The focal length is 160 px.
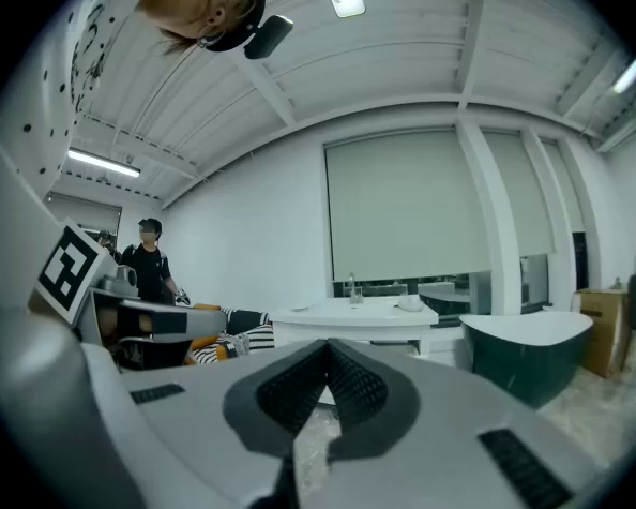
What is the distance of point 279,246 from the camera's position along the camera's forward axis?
5.735 ft

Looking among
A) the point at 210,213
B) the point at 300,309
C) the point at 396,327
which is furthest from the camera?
the point at 210,213

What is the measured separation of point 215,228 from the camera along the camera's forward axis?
89.57 inches

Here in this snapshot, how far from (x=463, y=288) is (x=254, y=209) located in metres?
2.52

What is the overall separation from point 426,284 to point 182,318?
1.75m

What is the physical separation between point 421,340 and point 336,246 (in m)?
1.14

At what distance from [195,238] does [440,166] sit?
3723 millimetres

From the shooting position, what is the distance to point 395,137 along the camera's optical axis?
1.49 m

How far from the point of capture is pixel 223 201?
2241mm

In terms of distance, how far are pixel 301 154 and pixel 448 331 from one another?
228.5 cm

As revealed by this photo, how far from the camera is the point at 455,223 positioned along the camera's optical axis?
1235 millimetres

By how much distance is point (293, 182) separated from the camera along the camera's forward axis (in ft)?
5.69

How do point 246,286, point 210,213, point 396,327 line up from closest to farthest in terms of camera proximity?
1. point 396,327
2. point 246,286
3. point 210,213

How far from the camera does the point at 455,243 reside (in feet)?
4.03

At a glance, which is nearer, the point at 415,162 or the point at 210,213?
the point at 415,162

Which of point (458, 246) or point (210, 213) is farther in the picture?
point (210, 213)

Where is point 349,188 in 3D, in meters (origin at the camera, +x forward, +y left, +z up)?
(1.644, -0.334, 0.716)

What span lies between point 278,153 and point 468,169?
2211 mm

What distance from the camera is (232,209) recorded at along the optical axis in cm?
212.4

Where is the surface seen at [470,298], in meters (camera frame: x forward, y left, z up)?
(1.199, -1.517, -0.441)

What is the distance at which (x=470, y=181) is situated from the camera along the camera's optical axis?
1.18 meters

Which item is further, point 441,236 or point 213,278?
point 213,278

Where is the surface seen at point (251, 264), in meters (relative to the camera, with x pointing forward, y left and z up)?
(1.896, 0.813, -0.116)
